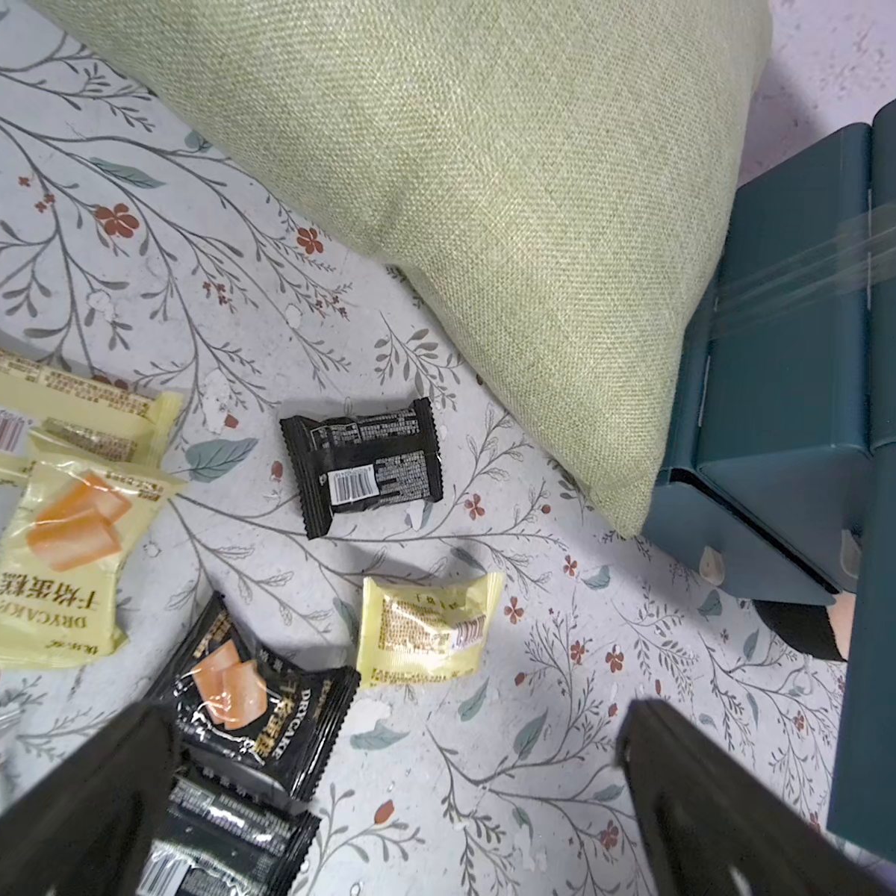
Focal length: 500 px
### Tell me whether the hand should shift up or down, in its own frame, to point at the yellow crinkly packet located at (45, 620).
down

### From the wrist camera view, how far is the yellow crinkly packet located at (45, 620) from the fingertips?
around 143 mm

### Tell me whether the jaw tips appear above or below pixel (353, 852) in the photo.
above

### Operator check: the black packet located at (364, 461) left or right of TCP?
left

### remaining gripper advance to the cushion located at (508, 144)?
around 146 mm

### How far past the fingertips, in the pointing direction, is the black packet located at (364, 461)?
around 152 mm

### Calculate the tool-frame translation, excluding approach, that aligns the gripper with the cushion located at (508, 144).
right by 35 mm / up by 97 mm

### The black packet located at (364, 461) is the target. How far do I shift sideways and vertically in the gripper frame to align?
left by 23 mm / down by 30 mm

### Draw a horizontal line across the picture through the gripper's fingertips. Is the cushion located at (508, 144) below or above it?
above

